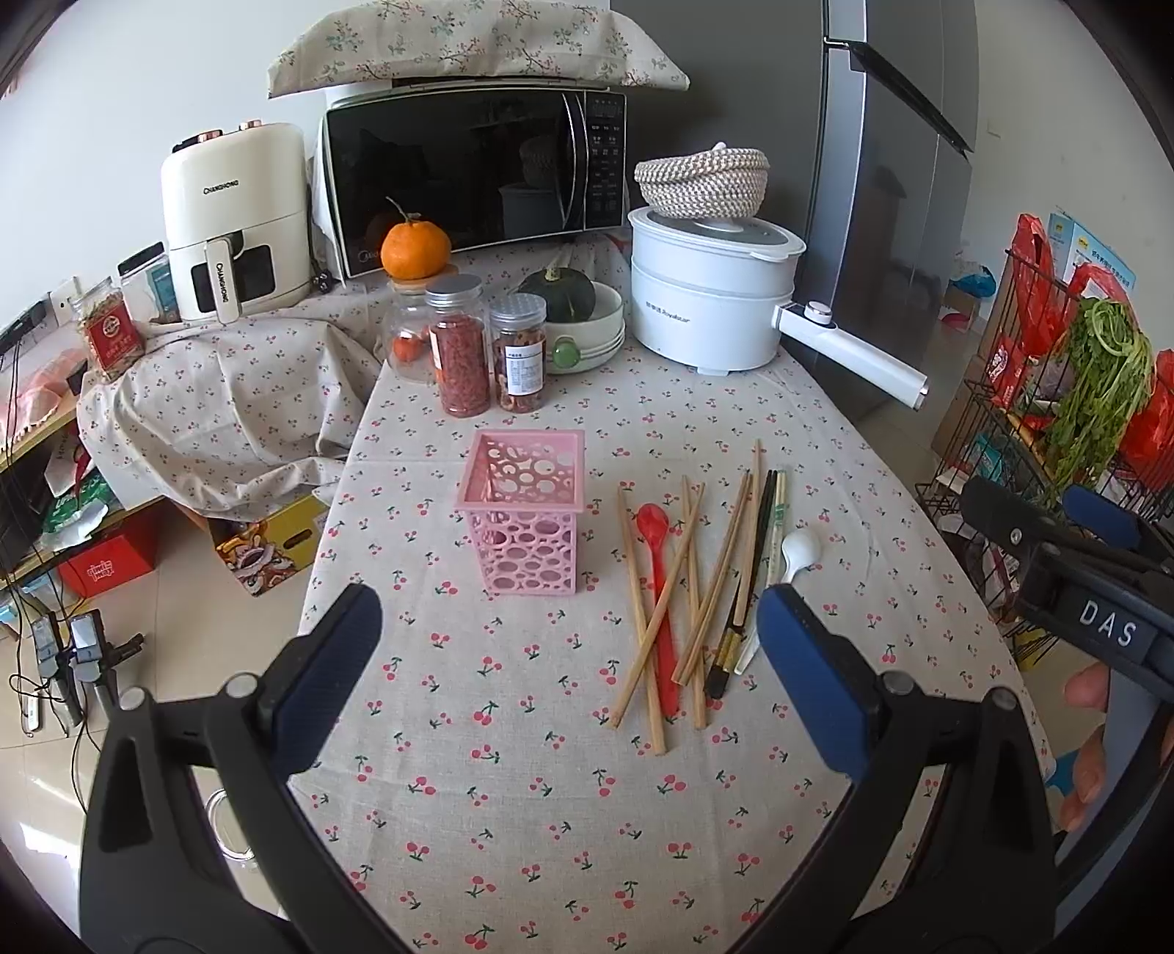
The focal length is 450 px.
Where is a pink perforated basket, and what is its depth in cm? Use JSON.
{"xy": [540, 538], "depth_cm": 28.1}
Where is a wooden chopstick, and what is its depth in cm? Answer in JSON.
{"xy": [690, 525], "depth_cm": 36.4}
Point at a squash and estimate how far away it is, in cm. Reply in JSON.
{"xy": [569, 293], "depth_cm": 51.1}
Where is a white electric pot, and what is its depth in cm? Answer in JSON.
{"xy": [711, 282], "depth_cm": 46.4}
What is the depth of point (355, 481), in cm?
40.7
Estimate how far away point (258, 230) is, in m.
0.449
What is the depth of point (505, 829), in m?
0.194
